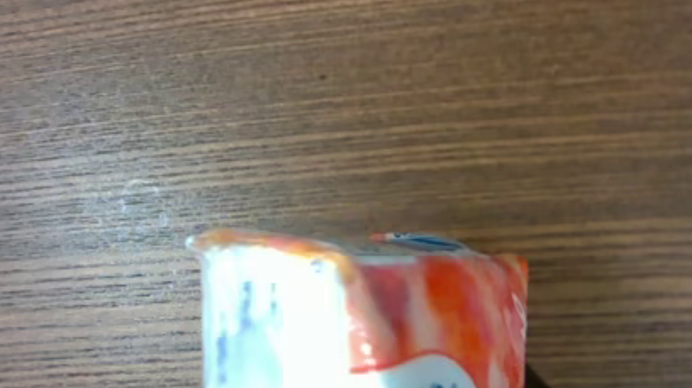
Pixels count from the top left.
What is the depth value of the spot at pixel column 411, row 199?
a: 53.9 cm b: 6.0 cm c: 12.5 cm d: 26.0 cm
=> c
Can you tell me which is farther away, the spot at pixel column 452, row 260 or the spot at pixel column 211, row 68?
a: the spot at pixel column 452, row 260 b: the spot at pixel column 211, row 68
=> b
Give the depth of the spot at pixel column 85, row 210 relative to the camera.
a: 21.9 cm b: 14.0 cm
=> b
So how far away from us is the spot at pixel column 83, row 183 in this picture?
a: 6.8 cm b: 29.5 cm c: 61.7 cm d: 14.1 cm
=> d
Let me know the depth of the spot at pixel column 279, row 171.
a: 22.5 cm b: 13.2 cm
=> b
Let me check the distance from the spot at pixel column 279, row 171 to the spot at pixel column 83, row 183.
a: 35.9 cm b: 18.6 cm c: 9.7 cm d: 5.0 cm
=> d
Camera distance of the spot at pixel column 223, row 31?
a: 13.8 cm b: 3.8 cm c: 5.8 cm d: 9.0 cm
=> a
